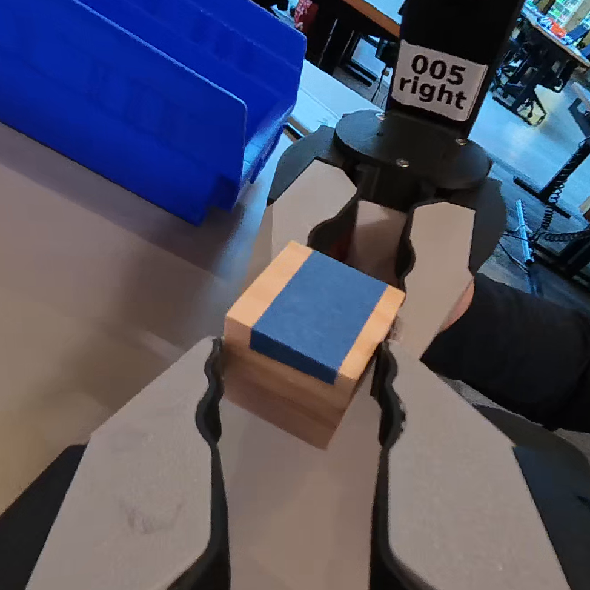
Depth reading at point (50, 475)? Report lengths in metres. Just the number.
0.082
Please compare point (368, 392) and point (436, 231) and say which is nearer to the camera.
point (436, 231)
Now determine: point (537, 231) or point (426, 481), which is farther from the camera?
point (537, 231)
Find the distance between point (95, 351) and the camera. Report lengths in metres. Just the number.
0.264
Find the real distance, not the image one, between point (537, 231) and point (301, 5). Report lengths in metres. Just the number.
2.124
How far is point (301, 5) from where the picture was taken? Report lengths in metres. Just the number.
3.627
